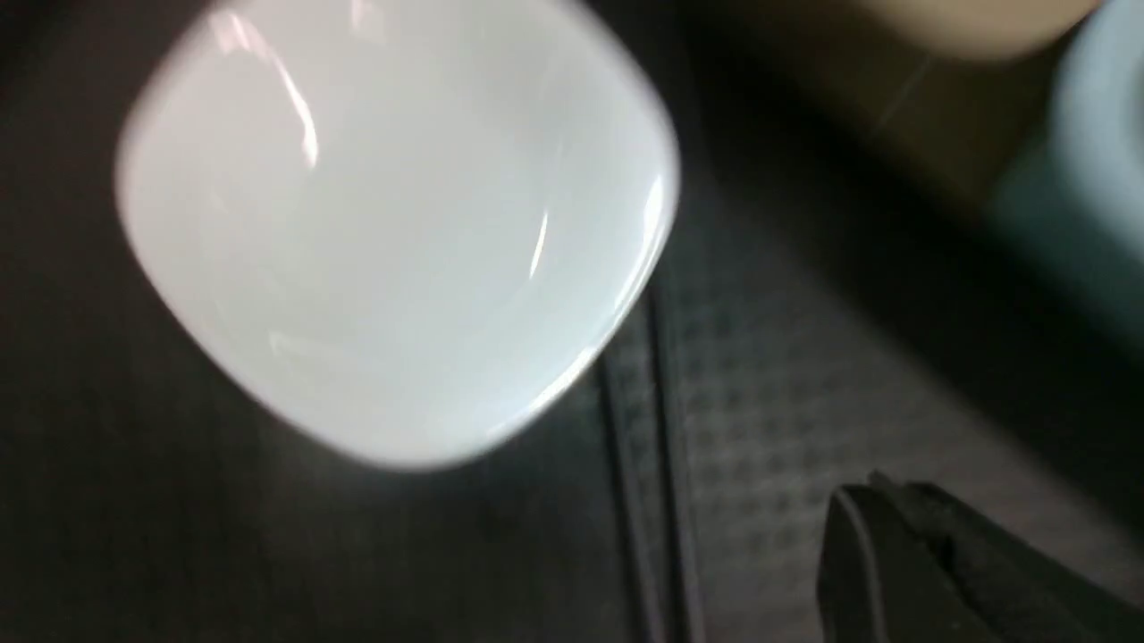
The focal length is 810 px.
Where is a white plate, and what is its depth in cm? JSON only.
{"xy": [399, 172], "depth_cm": 25.5}
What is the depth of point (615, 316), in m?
0.25
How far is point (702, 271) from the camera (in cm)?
26.4
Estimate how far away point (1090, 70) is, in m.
0.18
